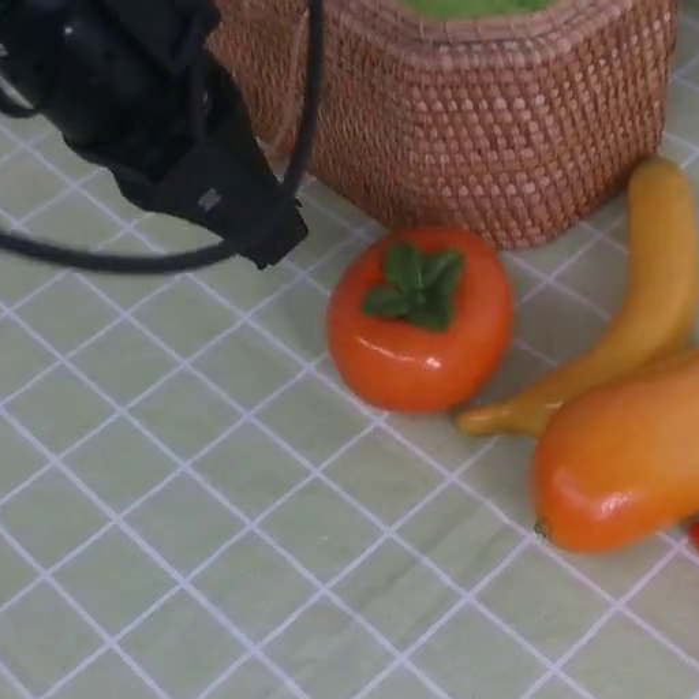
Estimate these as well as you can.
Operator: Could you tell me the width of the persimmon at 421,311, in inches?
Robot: 3.3 inches.
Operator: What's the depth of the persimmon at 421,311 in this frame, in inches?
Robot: 21.4 inches.
